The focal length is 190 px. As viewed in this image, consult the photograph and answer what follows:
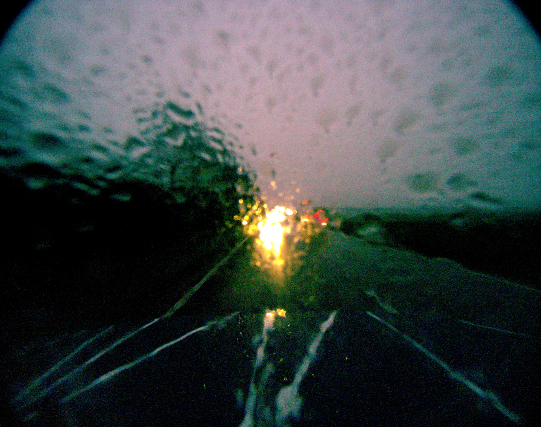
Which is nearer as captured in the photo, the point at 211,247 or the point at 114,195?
the point at 114,195

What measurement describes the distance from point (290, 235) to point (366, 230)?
1787cm

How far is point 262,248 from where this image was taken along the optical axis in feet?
30.1

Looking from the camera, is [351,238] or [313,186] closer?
[313,186]

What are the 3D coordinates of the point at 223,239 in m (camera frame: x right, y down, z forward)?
(-3.65, 1.86, 14.53)

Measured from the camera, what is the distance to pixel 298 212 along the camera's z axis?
2727 millimetres

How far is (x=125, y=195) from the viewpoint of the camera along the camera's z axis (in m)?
8.18

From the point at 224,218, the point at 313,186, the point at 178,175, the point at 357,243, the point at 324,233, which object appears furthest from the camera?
the point at 224,218

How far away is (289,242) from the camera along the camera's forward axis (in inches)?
426

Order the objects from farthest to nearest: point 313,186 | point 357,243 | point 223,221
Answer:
point 223,221
point 357,243
point 313,186

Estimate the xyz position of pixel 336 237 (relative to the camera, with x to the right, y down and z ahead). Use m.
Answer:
(4.46, 1.50, 13.12)

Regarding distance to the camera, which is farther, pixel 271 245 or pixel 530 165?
pixel 271 245

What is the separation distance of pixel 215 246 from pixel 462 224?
4228cm

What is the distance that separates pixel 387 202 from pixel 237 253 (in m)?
7.13

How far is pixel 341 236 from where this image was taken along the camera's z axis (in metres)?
13.8

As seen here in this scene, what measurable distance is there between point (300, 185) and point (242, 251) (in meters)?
6.84

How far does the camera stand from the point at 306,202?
2.52 m

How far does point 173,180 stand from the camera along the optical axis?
62.6ft

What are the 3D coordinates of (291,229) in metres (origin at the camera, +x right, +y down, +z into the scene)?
(2.03, 1.39, 19.55)

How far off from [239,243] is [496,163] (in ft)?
35.6

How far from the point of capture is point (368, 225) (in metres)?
35.3

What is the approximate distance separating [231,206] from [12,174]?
29866 mm

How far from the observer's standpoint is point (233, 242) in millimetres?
11779
